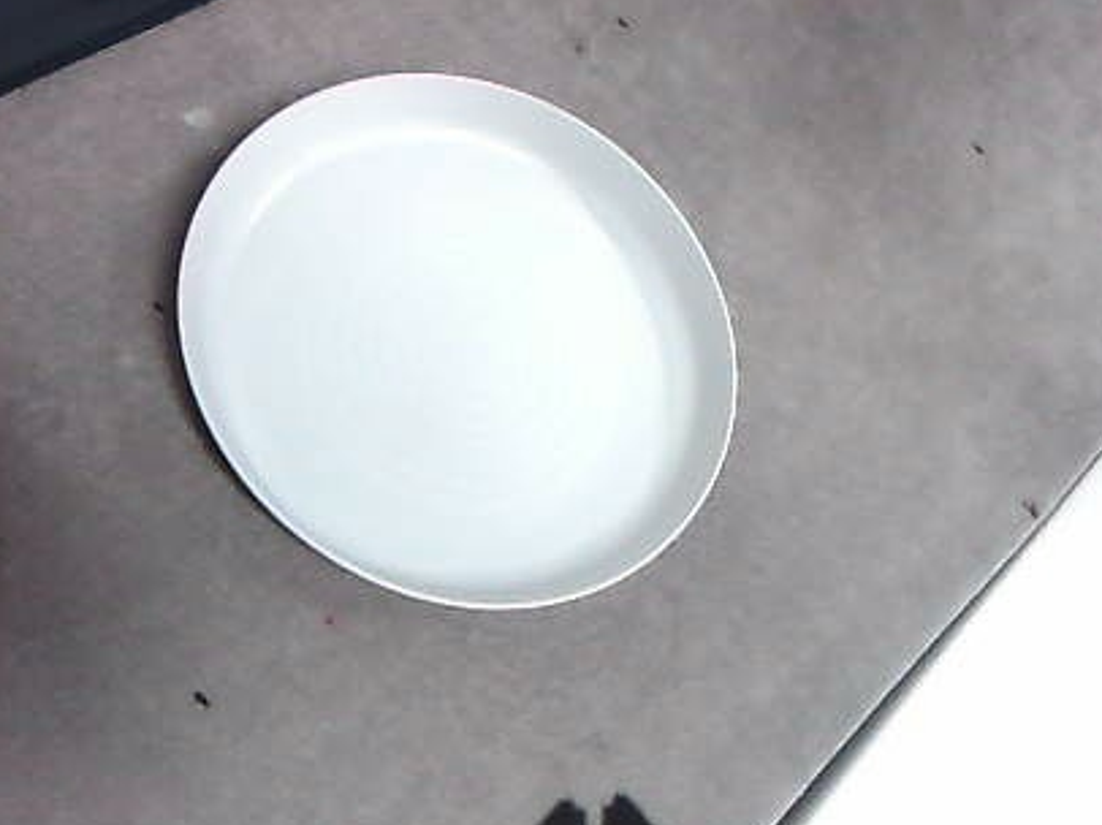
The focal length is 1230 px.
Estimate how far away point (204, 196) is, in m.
0.38
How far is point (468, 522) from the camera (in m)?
0.40
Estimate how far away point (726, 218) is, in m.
0.48
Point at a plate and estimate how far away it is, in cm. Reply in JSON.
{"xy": [457, 327], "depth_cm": 41.5}
